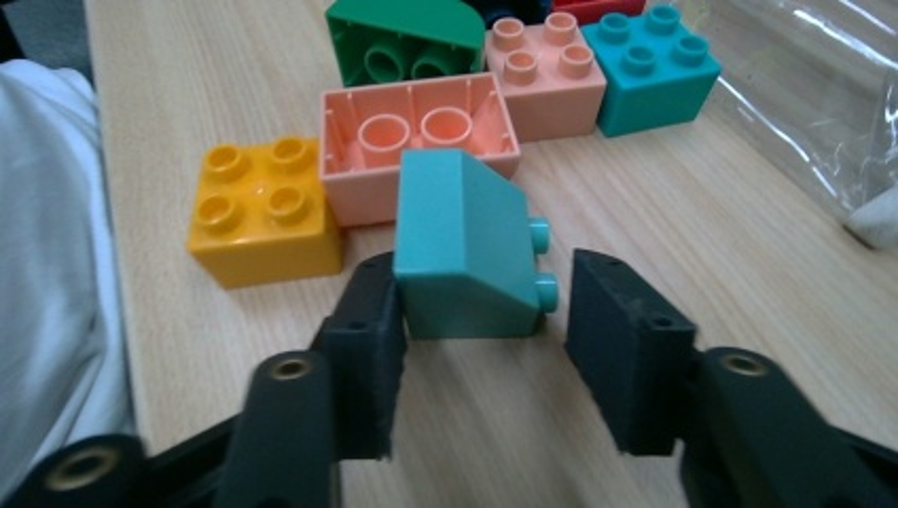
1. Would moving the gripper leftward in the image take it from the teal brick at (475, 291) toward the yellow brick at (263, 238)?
yes
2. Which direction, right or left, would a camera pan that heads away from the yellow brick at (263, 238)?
right
